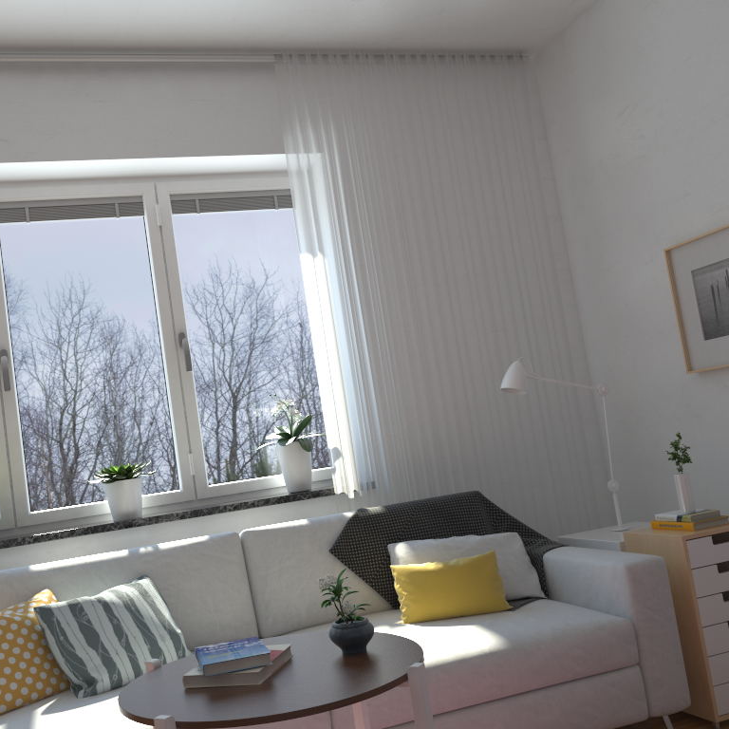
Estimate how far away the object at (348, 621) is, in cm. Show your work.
Edge pixels: (339, 572), (360, 653)
Physical span ≈ 17.5 cm
Span in the image = √((360 - 339)² + (653 - 572)²) = 84 px
Focal length ≈ 840 px
Depth = focal length × physical span / span in the image = 840 × 17.5 / 84 = 175.0 cm
